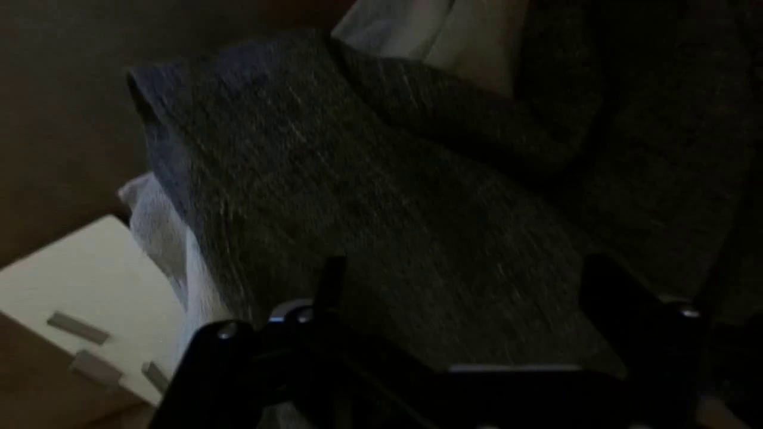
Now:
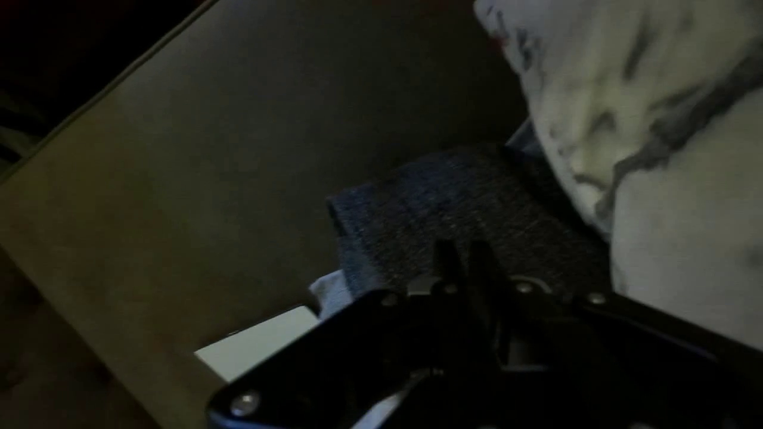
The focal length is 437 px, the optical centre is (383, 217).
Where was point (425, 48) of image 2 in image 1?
out of view
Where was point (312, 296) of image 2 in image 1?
[122, 203]
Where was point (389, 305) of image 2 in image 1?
on the gripper
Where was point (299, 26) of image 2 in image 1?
out of view
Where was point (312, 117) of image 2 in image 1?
out of view
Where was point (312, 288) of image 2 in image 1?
[121, 194]
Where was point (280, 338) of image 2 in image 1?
[85, 257]
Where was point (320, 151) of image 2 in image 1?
[119, 27]
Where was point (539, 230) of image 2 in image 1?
[351, 102]
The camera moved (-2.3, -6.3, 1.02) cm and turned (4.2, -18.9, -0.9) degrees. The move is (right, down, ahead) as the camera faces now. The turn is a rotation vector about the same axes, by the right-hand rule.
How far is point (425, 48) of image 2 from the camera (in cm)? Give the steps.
Match in image 1: out of view, so can't triangulate
Depth by eye ≈ 33.2 cm
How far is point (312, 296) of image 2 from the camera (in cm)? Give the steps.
Match in image 1: (122, 203)
Lens distortion: small
Without the rotation = (122, 203) rotated by (-4.2, 18.9, 0.9) degrees = (291, 233)
Parallax in y = 233 − 296 = -63 px
Pixels from centre = 233 − 217 = 16 px
Depth = (focal length × move down − pixels from centre × move ahead) ÷ parallax = (437 × (-6.3) − 16 × 1.02) ÷ (-63) = (-2753.1 − 16.32) ÷ (-63) = -2769.42 ÷ (-63) = 44.0 cm
